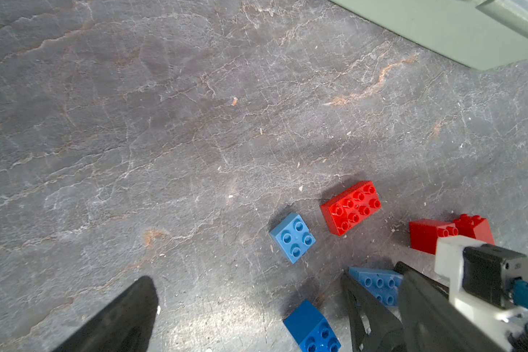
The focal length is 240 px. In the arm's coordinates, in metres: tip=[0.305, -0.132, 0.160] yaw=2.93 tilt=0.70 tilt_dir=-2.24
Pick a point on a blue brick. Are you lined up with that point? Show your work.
Blue brick: at (307, 326)
Spot straight below the gripper: (221, 233)
Gap right in the image: about 0.079 m
Gap up in the image: about -0.079 m
Image right, in the arm's axes = (cos(yaw), sin(yaw)) = (cos(2.93), sin(2.93)) = (-0.978, 0.210)
Image up, in the arm's axes = (-sin(yaw), cos(yaw)) = (-0.210, -0.978)
Move = gap right * image right + gap up * image up = 0.079 * (-0.978, 0.210) + (-0.079) * (-0.210, -0.978) = (-0.061, 0.094) m
New position = tip + move = (0.305, -0.132) + (-0.061, 0.094) = (0.244, -0.038) m
Distance to move = sqrt((-0.061)^2 + 0.094^2) = 0.112 m
Lined up (within 0.02 m)? 0.112 >= 0.02, so no
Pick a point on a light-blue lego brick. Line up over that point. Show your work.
Light-blue lego brick: at (380, 282)
Spot straight below the gripper: (221, 233)
Gap right in the image: about 0.171 m
Gap up in the image: about -0.054 m
Image right, in the arm's axes = (cos(yaw), sin(yaw)) = (cos(2.93), sin(2.93)) = (-0.978, 0.210)
Image up, in the arm's axes = (-sin(yaw), cos(yaw)) = (-0.210, -0.978)
Move = gap right * image right + gap up * image up = 0.171 * (-0.978, 0.210) + (-0.054) * (-0.210, -0.978) = (-0.156, 0.089) m
New position = tip + move = (0.305, -0.132) + (-0.156, 0.089) = (0.149, -0.043) m
Distance to move = sqrt((-0.156)^2 + 0.089^2) = 0.180 m
Lined up to begin with (within 0.02 m)? 0.180 >= 0.02, so no
